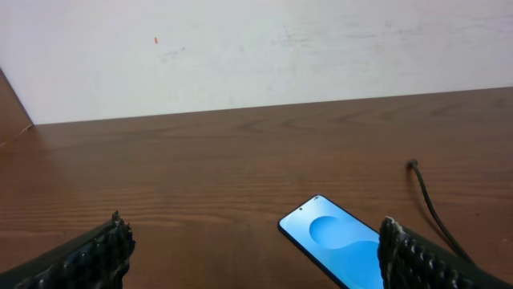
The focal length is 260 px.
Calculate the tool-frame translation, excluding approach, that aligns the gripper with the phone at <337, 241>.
8 centimeters right, then 14 centimeters down.
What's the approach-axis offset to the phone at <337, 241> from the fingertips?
13 centimeters.
